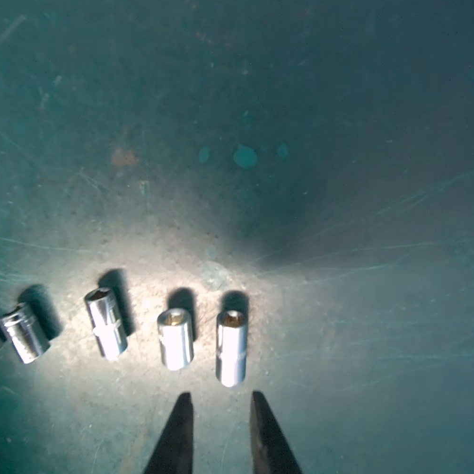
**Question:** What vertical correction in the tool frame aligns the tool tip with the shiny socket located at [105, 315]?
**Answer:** 7 mm up

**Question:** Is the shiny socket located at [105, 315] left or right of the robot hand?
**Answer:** Left

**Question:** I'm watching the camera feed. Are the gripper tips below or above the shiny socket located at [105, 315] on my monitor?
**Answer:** Below

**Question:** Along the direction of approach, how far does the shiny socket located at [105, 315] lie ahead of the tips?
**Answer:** 39 mm

